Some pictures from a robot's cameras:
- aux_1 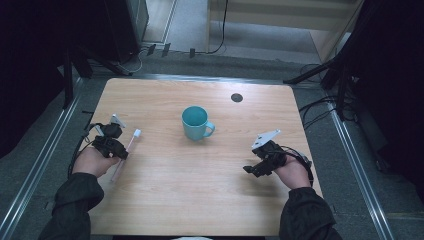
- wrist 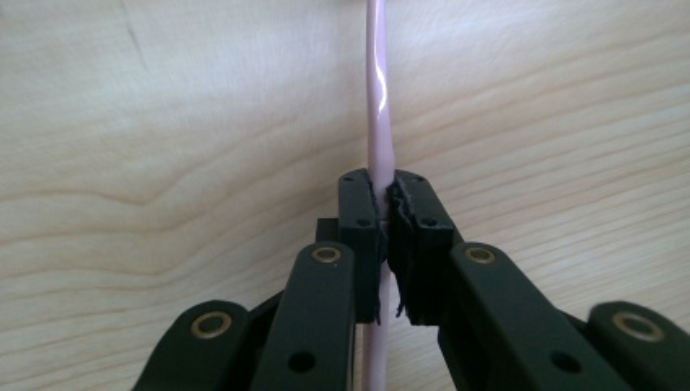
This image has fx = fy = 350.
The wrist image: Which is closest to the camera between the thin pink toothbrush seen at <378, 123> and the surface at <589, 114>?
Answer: the thin pink toothbrush seen at <378, 123>
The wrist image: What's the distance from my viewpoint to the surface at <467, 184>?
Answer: around 5.1 inches
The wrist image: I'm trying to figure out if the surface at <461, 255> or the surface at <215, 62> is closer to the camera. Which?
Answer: the surface at <461, 255>
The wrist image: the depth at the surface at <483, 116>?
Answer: around 5.0 inches
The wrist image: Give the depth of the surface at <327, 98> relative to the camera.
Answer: around 4.6 inches
